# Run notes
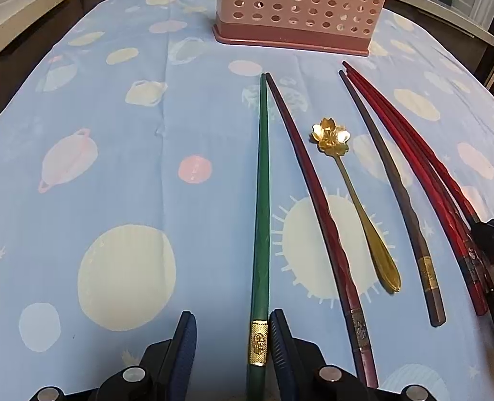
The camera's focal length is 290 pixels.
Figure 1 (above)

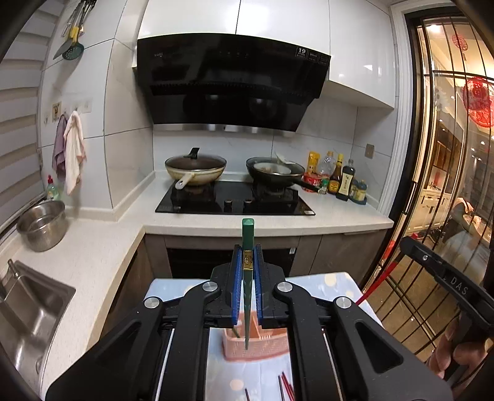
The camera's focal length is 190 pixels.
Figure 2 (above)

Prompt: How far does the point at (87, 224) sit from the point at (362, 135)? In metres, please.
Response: 1.743 m

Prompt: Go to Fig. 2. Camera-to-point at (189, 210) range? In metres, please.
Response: 0.822 m

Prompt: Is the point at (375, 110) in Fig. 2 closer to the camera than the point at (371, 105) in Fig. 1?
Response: No

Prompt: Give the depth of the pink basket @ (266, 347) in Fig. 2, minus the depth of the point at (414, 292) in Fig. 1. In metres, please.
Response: 0.155 m

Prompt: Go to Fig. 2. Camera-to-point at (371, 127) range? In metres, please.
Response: 1.053 m

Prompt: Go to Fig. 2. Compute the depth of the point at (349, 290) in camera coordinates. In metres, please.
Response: 0.528 m

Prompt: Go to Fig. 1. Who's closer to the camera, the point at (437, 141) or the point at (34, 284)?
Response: The point at (34, 284)

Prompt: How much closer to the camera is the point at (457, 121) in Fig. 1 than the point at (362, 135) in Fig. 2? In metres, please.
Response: 0.907 m

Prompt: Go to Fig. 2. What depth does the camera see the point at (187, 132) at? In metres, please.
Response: 1.107 m

